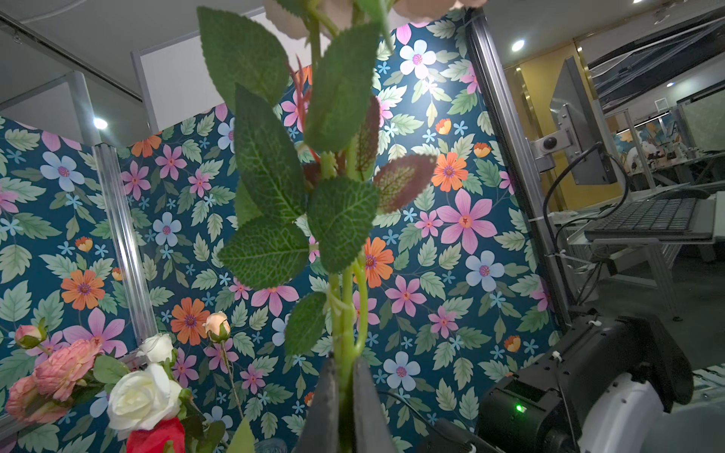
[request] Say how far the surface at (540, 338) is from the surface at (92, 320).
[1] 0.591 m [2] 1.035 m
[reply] 2
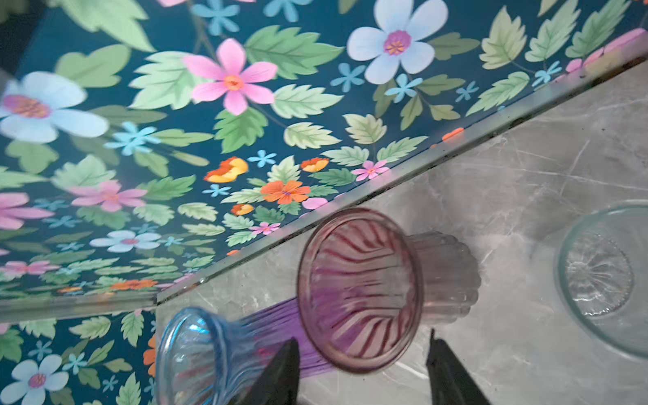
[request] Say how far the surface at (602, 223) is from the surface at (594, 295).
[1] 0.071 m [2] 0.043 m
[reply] 1
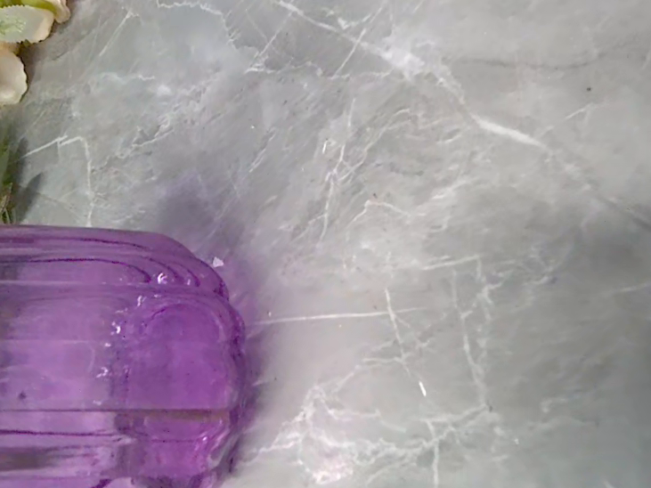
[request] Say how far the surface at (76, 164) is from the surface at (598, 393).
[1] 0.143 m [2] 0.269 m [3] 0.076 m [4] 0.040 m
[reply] 2
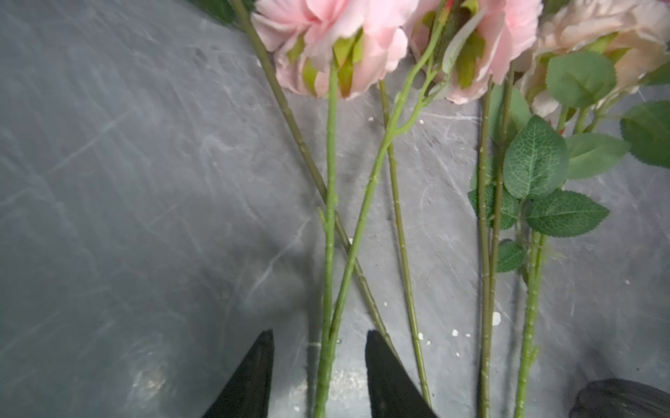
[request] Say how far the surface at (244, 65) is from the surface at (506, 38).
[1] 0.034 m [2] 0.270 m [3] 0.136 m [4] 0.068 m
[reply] 3
